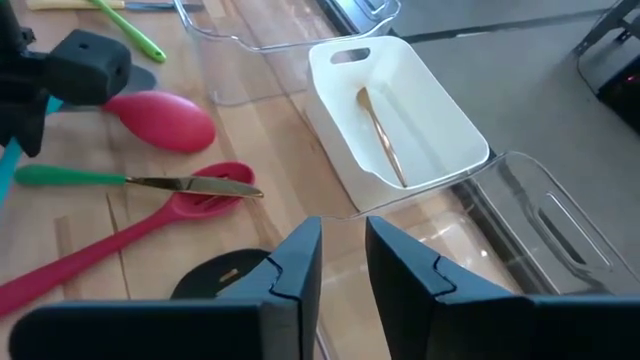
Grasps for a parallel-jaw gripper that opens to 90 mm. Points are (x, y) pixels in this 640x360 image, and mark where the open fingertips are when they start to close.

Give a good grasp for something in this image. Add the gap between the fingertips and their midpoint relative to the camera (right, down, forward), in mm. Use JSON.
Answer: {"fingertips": [[355, 154], [412, 164]], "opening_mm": 66, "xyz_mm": [73, -20, 357]}

